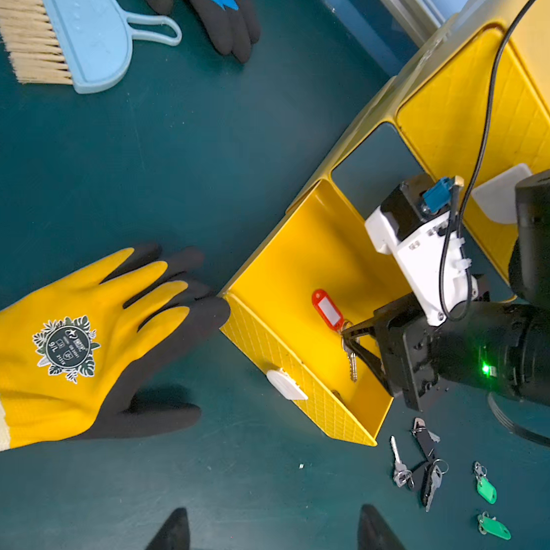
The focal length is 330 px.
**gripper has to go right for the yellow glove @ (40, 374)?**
No.

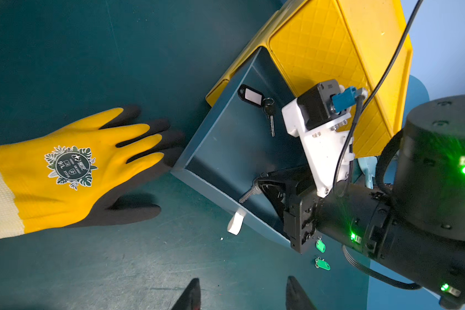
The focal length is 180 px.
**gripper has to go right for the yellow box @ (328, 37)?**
Yes.

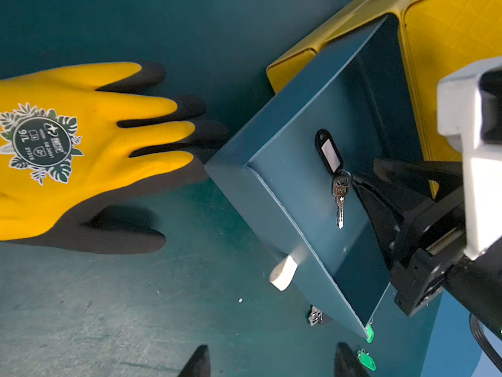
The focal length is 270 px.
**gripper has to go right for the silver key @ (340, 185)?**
Yes.

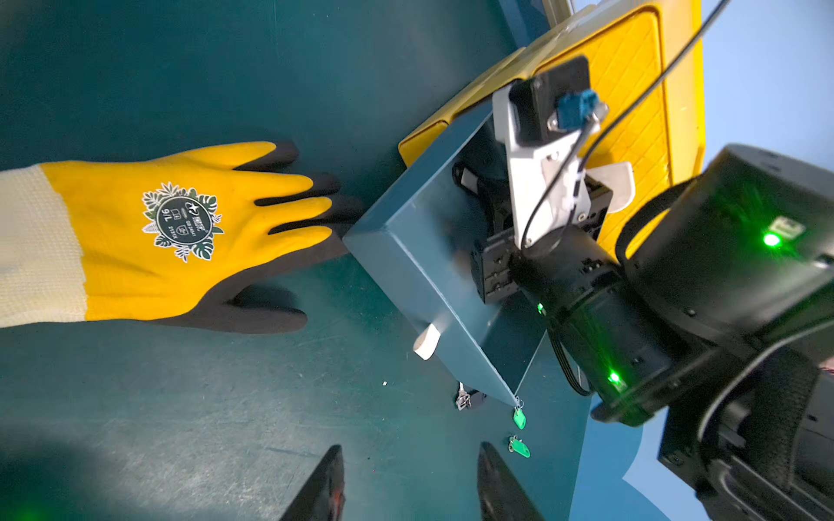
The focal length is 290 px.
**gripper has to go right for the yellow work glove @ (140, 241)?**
No.

